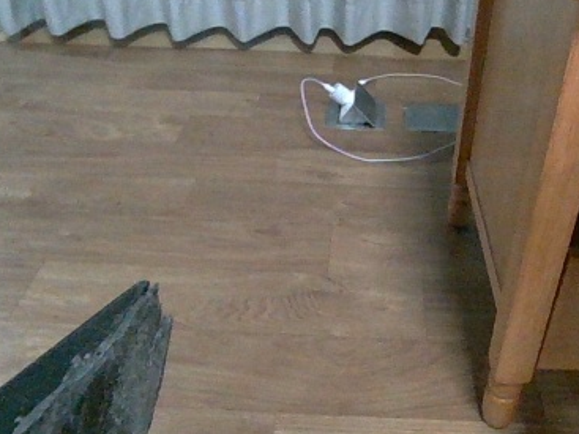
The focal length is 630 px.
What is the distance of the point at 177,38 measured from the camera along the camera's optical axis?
61.38 inches

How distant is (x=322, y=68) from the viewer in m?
1.479

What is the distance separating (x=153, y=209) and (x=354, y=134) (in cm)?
41.3

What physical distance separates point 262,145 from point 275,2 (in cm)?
50.7

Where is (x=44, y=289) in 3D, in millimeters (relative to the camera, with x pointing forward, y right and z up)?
(916, -335, -99)

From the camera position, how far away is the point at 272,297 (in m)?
0.879

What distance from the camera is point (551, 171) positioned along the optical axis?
0.461 metres

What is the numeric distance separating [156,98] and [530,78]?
0.998 m

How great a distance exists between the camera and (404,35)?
1.538 meters

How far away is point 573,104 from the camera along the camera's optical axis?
16.64 inches

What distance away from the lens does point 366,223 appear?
1000mm

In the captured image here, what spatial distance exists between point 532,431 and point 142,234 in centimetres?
62.3

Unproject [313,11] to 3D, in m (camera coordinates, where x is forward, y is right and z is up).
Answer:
(1.512, 0.058, 0.500)

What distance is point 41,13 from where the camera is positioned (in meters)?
1.609

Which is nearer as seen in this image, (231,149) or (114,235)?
(114,235)

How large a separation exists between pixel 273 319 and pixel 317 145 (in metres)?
0.446

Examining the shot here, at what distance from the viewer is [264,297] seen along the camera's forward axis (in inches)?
34.62

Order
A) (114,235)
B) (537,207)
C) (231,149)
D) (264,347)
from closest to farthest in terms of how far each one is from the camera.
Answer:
(537,207) → (264,347) → (114,235) → (231,149)

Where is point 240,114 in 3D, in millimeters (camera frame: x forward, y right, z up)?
(1301, -98, 211)

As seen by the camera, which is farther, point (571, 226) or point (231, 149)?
point (231, 149)

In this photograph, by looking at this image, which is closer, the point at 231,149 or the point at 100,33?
the point at 231,149

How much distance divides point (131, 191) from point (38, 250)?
7.01 inches

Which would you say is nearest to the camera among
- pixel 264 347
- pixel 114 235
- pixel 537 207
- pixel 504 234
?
pixel 537 207
